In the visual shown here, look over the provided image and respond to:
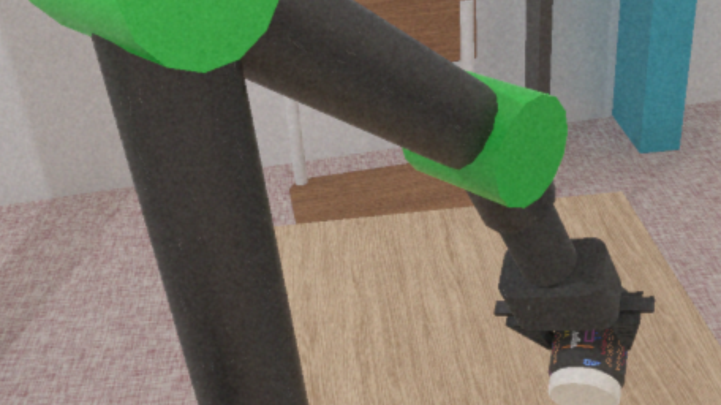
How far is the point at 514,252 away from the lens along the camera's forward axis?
25.65 inches

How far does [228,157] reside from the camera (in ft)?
1.26

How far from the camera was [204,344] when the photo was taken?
0.43 meters

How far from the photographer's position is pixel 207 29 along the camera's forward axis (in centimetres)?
34.3

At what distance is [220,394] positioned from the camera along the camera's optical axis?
0.45 meters

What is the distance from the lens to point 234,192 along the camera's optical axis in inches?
15.51

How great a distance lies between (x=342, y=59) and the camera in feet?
1.39

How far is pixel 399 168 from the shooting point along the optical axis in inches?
78.44

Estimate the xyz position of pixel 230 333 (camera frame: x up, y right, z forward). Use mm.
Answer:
(-62, -62, 427)

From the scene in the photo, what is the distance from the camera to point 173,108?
365 millimetres

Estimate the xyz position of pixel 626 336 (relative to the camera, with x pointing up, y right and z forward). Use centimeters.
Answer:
(-10.8, 21.6, 72.0)
